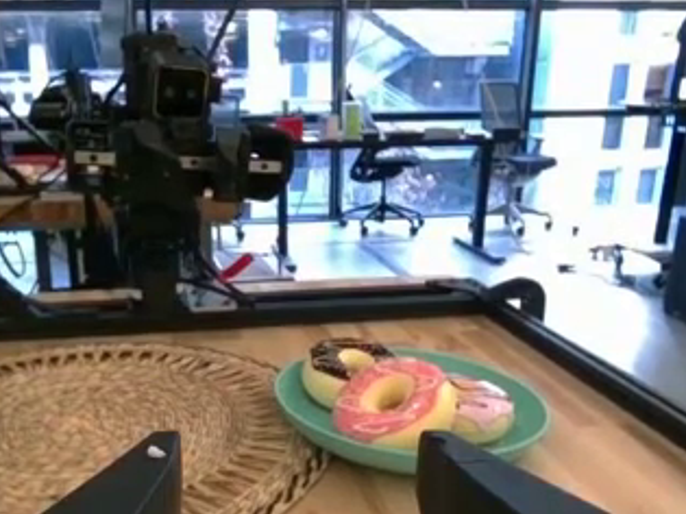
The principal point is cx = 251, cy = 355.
1. Give me the signed offset of the pink donut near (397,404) from the camera along each of the axes x right, y down, z forward, in inches.
4.1, 1.5, 19.6
